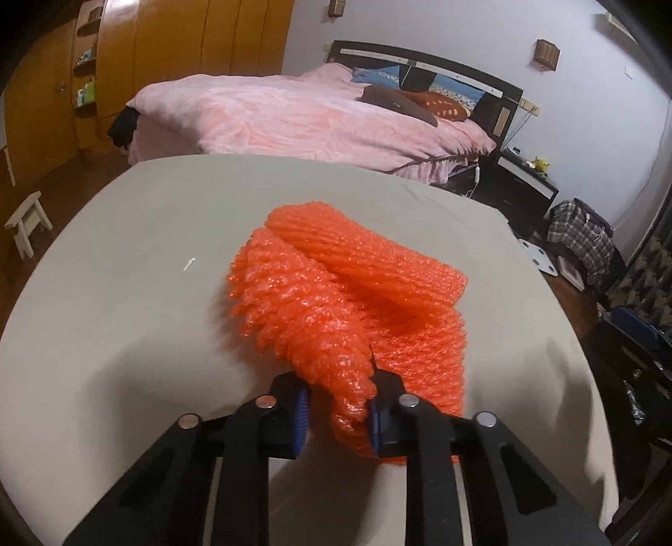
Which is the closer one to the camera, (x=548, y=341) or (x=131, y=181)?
(x=548, y=341)

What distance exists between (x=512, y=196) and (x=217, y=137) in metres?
1.796

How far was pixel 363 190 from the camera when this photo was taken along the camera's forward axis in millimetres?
271

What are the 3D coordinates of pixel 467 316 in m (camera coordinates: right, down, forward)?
(0.098, 0.023, 0.174)

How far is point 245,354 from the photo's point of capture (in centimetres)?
12.6

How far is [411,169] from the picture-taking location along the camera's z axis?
75.4 cm

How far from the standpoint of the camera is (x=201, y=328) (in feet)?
0.428

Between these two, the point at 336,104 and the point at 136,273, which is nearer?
the point at 136,273

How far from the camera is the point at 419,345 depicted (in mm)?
122

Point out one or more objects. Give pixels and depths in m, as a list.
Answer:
- grey table [126, 315]: 0.122 m

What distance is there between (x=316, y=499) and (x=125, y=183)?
366 millimetres

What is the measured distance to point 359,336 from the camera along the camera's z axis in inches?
3.60

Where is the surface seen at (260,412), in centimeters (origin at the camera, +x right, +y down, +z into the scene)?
(-2.3, 3.9, 7.0)

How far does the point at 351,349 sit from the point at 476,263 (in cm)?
19.6

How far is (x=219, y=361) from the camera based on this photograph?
120 millimetres

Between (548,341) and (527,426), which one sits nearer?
(527,426)

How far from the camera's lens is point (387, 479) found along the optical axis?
9.4cm

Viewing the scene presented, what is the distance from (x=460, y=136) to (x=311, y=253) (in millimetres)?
1226
